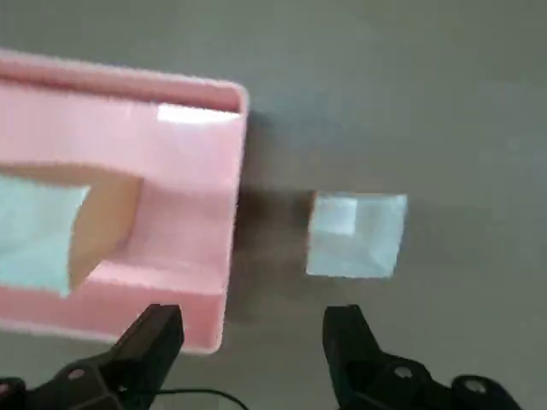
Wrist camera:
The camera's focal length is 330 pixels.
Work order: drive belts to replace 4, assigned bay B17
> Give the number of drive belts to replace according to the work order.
4 drive belts
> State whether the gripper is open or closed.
Open
> Can you tell how far the spot @ (355, 235) is from the camera (centimetres)?
Around 27.0 cm
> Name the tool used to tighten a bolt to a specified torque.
A torque wrench
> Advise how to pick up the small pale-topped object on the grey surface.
Center the open fingers around its opposite sides and close them gently before lifting.
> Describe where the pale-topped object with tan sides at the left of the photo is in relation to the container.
It is inside the pink tray.
